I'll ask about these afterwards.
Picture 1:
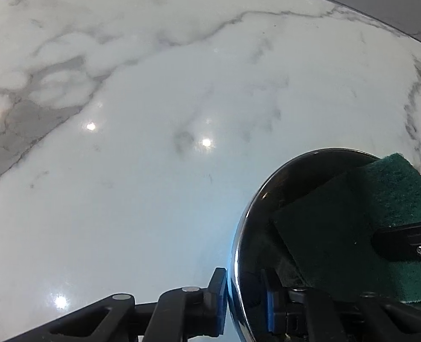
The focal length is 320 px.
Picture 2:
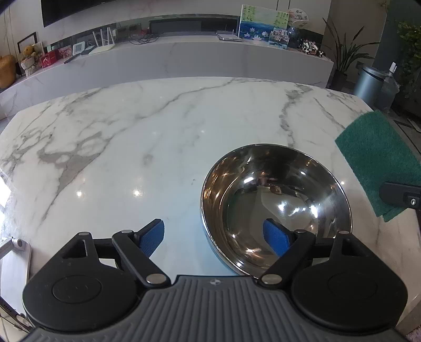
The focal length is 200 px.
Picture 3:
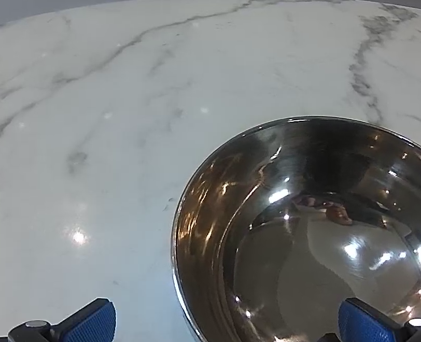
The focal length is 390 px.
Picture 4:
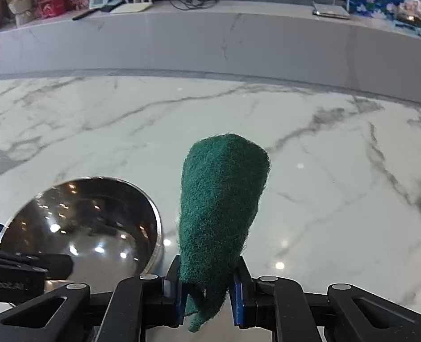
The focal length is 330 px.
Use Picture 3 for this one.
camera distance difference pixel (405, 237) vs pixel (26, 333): 8 cm
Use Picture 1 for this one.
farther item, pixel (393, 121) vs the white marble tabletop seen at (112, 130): pixel (393, 121)
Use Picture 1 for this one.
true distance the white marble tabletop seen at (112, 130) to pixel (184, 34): 13 cm
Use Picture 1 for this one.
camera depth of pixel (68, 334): 7 cm
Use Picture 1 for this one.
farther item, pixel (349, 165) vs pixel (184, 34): pixel (184, 34)
